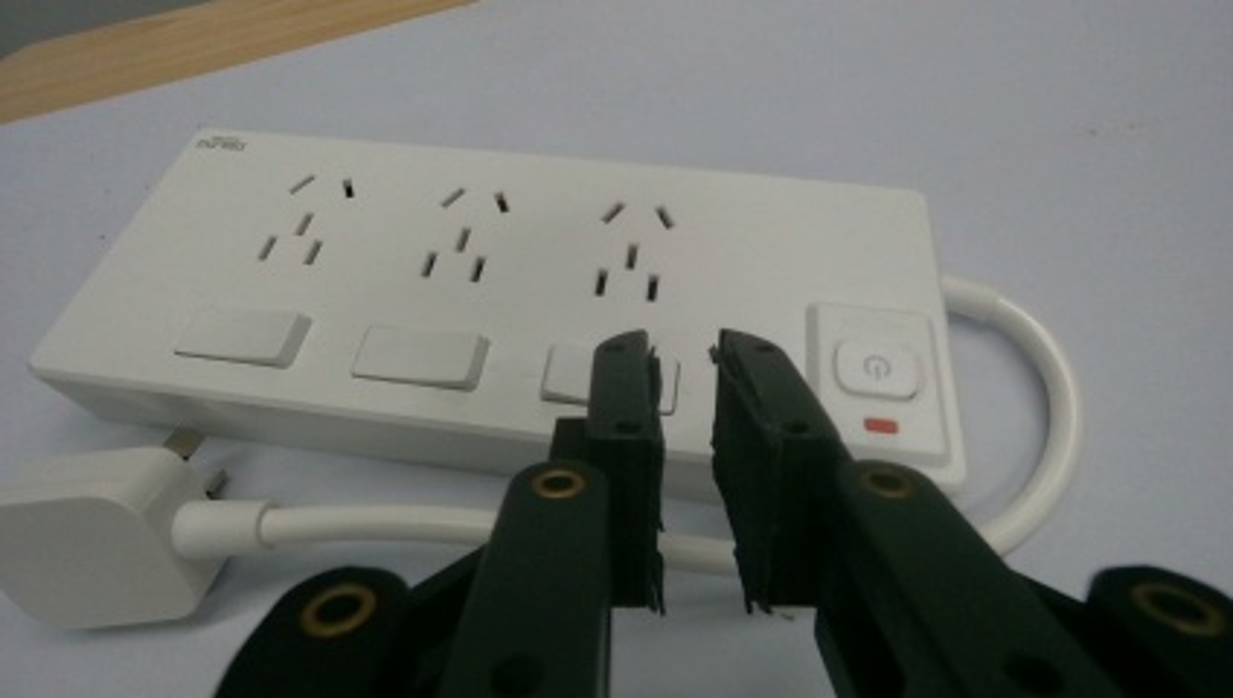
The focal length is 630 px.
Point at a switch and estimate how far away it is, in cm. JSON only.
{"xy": [237, 335], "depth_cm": 14.7}
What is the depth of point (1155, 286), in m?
0.183
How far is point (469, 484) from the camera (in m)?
0.156
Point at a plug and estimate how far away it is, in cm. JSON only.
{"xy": [97, 574], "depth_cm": 12.5}
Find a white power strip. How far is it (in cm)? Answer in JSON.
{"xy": [353, 298], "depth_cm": 15.5}
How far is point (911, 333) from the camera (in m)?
0.145
